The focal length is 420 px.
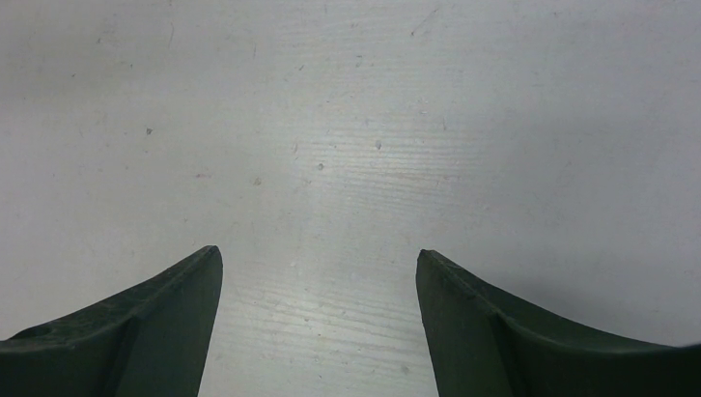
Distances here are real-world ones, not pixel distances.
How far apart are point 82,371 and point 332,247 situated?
197 mm

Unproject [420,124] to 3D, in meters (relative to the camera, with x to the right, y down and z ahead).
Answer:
(0.040, -0.043, 0.247)

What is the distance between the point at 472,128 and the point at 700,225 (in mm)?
118

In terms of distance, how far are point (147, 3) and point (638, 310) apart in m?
0.363

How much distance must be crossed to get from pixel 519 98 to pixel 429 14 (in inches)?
2.82

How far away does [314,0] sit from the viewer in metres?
0.266

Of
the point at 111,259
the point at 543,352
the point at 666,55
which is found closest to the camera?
the point at 543,352

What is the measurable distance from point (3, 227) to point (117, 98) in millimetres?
148

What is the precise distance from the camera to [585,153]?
22.6 centimetres

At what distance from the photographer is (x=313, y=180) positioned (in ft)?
0.854

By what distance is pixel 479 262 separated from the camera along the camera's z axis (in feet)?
0.773

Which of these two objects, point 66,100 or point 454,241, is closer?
point 454,241

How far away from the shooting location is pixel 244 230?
0.885 feet

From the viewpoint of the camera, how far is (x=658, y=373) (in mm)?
46

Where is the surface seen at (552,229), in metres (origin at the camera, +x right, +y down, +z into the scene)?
(0.107, 0.016, 0.228)

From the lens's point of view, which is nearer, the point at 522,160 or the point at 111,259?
the point at 522,160

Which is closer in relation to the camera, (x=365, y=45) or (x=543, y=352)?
(x=543, y=352)

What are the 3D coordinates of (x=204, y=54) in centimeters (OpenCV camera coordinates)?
(-10.1, -9.9, 28.3)

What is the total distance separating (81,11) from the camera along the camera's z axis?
31.1 centimetres

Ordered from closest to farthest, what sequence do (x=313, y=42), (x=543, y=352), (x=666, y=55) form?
(x=543, y=352) < (x=666, y=55) < (x=313, y=42)

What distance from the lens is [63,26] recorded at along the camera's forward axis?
0.314 metres

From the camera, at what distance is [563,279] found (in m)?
0.226

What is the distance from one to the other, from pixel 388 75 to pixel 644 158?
0.141 m
